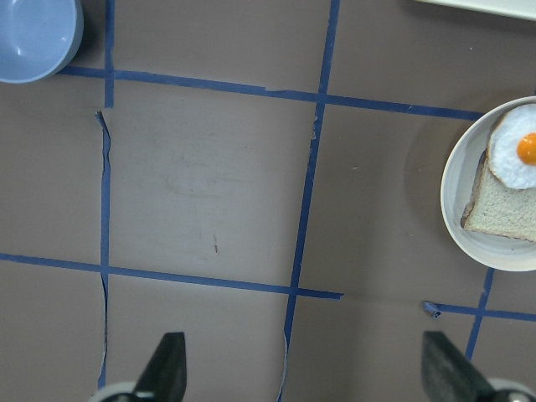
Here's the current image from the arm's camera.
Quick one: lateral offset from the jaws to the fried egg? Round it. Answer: Right: 25 centimetres
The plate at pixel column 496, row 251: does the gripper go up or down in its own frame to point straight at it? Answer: Down
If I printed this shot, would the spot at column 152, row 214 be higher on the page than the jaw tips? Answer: Yes
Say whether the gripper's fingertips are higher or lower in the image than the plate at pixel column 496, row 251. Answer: Lower
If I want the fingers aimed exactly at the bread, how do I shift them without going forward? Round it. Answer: Right: 25 centimetres, up: 2 centimetres
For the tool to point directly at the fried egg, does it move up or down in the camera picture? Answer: Up
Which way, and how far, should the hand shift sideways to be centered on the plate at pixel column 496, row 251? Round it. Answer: Right: 25 centimetres
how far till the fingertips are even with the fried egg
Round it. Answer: 27 centimetres
